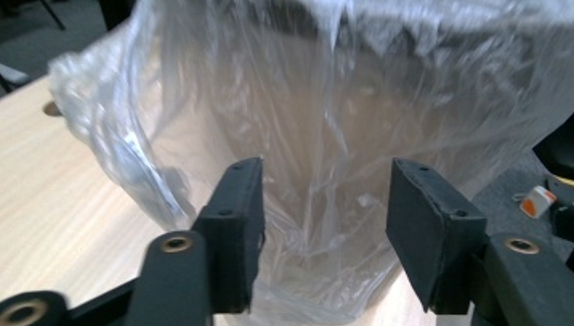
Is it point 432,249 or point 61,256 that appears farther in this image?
point 61,256

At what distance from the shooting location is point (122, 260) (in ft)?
1.068

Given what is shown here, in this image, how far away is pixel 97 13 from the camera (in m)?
2.306

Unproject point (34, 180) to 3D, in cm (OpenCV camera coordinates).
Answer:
(-28.0, 2.0, 39.3)

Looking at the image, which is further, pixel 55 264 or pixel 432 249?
pixel 55 264

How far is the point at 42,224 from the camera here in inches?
13.82

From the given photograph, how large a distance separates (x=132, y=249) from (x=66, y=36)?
2.217m

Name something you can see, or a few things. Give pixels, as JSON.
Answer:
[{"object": "bag", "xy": [335, 138]}]

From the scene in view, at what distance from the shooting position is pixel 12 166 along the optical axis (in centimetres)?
40.8

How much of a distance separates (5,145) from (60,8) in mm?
2419

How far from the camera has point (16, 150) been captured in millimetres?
427

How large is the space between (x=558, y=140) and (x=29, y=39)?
2.477 meters

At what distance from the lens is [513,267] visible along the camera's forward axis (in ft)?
0.195

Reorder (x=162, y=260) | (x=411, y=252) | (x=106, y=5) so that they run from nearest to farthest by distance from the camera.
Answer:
(x=162, y=260) < (x=411, y=252) < (x=106, y=5)

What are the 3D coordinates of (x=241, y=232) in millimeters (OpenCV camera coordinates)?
(-10, 15, 75)

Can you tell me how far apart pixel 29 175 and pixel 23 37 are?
6.984 feet

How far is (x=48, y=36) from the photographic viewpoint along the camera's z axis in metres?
2.048

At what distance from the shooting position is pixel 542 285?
0.055 metres
